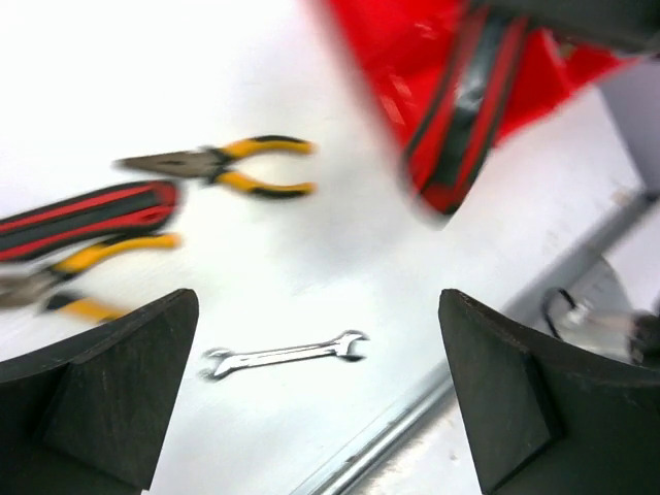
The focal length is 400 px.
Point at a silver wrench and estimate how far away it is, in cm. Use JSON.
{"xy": [285, 354], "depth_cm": 35.3}
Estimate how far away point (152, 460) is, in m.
0.114
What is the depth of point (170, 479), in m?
0.309
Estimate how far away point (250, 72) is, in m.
0.368
